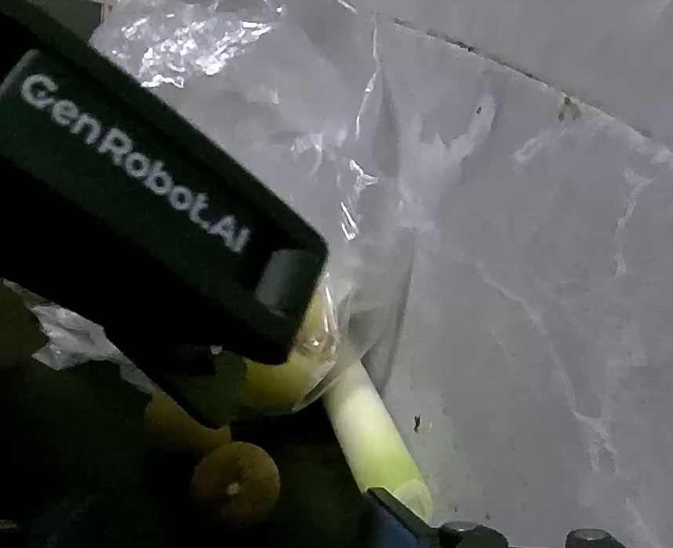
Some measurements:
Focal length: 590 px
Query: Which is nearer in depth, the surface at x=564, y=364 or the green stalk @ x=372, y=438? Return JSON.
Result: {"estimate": "surface at x=564, y=364"}
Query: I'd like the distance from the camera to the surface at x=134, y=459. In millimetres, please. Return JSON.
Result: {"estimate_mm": 179}
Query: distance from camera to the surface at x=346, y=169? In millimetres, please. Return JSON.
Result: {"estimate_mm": 195}
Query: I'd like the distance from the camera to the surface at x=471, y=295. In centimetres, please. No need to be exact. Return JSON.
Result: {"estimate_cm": 17}
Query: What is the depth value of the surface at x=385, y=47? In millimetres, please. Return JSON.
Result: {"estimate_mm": 220}
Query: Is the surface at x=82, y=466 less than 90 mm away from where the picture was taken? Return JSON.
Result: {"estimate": false}
